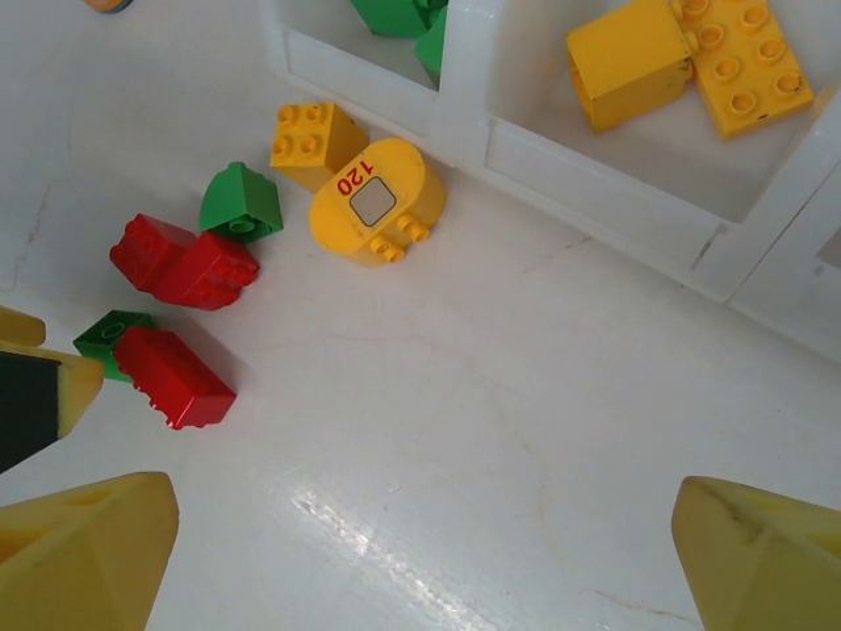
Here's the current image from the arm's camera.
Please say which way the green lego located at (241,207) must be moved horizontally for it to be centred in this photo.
right
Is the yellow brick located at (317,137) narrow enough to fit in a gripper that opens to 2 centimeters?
no
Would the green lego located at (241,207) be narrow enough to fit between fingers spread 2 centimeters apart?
no
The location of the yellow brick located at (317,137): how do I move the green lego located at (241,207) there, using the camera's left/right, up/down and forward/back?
right by 4.3 centimeters, then up by 2.9 centimeters, then back by 2.0 centimeters
